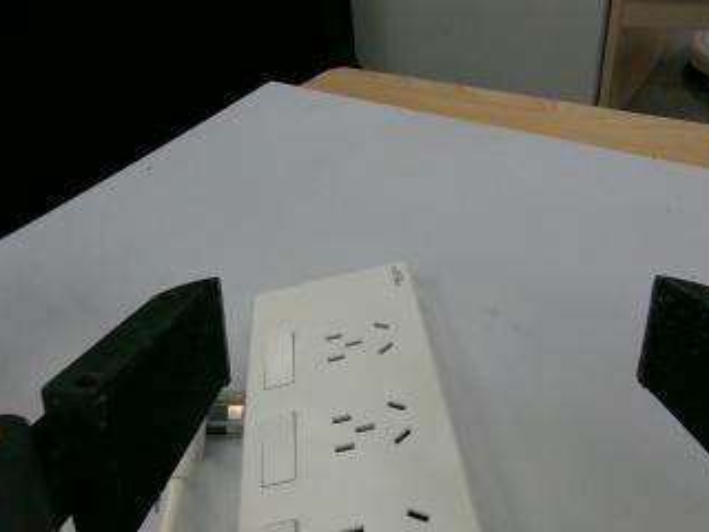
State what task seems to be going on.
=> The gripper seems to be working with a power strip, perhaps to pick it up or plug something in.
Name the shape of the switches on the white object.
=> Rectangular
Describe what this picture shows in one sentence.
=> A white power strip with switches and sockets lies on a pale tabletop between two black gripper fingers, with a wooden edge and a dark area in the background.
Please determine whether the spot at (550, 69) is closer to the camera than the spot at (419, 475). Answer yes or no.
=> No
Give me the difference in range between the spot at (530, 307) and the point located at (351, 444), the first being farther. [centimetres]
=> 5.9 cm
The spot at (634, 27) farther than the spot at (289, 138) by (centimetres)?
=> 83.0 cm
